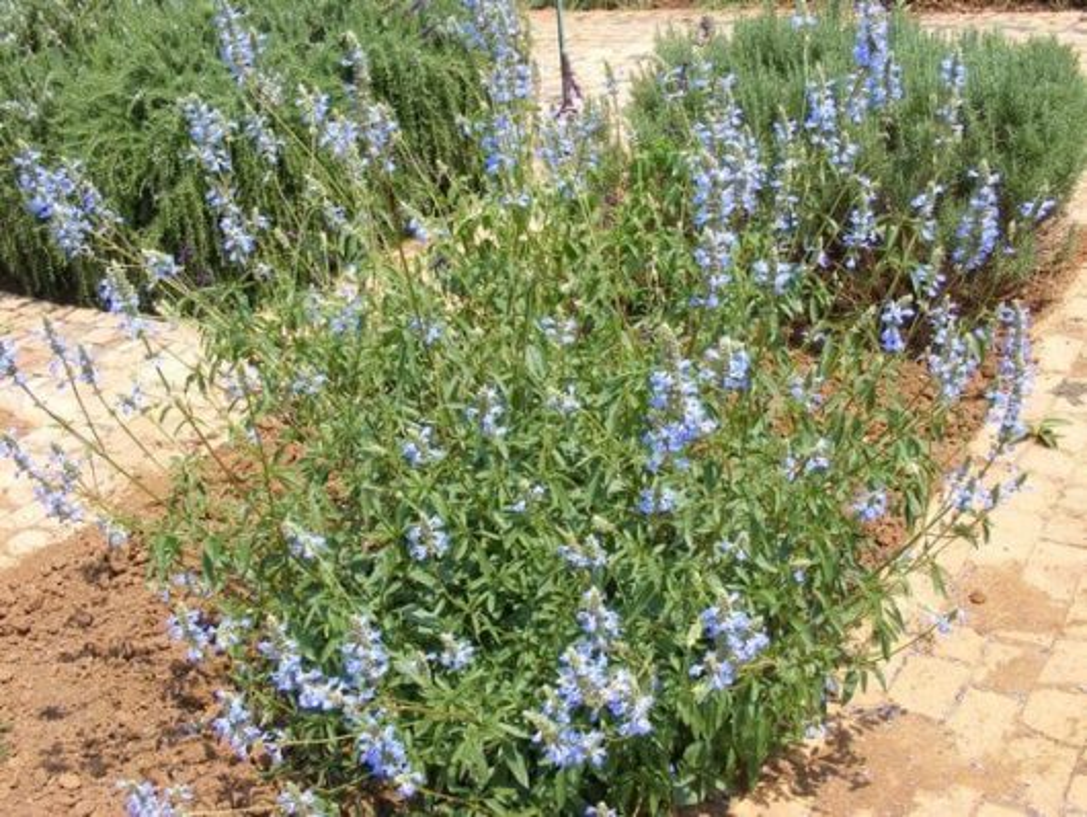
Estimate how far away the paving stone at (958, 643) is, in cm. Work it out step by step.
Edge pixels: (932, 645), (984, 645)
Real size: about 14.7 cm
Apparent size = 984 - 932 = 52 px
Focal length: about 1410 px
Distance = focal length * real size / apparent size = 1410 * 14.7 / 52 = 398.6 cm
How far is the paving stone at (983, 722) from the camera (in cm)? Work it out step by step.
Edge pixels: (999, 694), (962, 753)
Real size: about 18.8 cm
Apparent size = sqrt((999 - 962)^2 + (753 - 694)^2) = 70 px
Distance = focal length * real size / apparent size = 1410 * 18.8 / 70 = 378.7 cm
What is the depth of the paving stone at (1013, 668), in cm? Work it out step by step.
Edge pixels: (979, 687), (1046, 651)
Real size: about 21.5 cm
Apparent size = sqrt((1046 - 979)^2 + (687 - 651)^2) = 76 px
Distance = focal length * real size / apparent size = 1410 * 21.5 / 76 = 398.9 cm
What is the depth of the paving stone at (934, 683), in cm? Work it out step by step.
Edge pixels: (942, 658), (912, 712)
Real size: about 17.2 cm
Apparent size = sqrt((942 - 912)^2 + (712 - 658)^2) = 62 px
Distance = focal length * real size / apparent size = 1410 * 17.2 / 62 = 391.2 cm
